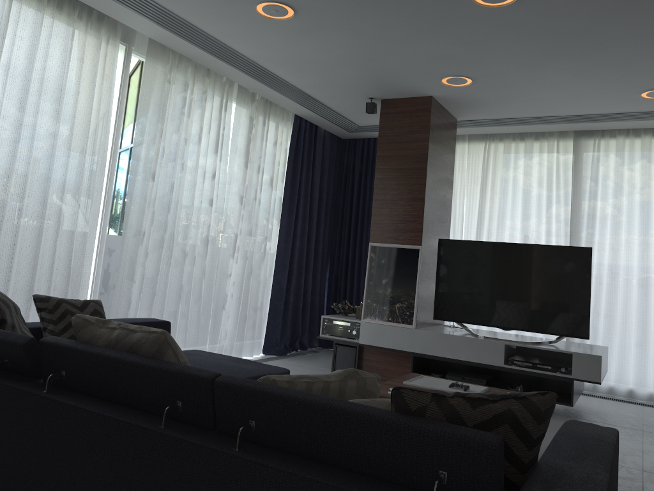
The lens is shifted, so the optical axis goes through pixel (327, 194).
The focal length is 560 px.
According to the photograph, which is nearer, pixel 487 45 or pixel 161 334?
pixel 161 334

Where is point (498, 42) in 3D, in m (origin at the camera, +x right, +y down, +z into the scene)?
(1.16, -1.03, 3.81)

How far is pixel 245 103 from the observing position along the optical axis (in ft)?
17.9

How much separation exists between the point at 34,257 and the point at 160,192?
116 cm

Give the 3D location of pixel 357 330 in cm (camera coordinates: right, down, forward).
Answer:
(27, 121, 505)

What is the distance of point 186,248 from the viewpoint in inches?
185

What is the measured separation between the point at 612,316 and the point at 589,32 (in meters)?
3.04

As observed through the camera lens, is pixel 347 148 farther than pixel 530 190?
Yes

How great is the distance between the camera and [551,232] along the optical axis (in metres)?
5.79

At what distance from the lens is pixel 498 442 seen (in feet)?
4.12

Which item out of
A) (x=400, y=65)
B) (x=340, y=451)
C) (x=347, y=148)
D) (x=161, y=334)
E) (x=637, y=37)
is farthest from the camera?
(x=347, y=148)

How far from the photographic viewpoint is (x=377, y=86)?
4937 millimetres

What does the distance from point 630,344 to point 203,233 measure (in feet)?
13.4

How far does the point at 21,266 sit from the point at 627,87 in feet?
14.9

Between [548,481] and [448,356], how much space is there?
3.34 meters

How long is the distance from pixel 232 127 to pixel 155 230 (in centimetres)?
129

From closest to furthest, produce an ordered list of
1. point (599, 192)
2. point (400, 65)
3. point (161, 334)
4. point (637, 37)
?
1. point (161, 334)
2. point (637, 37)
3. point (400, 65)
4. point (599, 192)

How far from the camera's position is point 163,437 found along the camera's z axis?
1613 millimetres

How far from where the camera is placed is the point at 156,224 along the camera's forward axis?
4.49 metres

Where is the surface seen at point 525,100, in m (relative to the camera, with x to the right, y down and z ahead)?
(1.74, -0.83, 4.95)

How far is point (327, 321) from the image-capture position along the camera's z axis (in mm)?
5214

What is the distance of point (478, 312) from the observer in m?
4.71

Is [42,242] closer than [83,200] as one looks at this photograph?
Yes
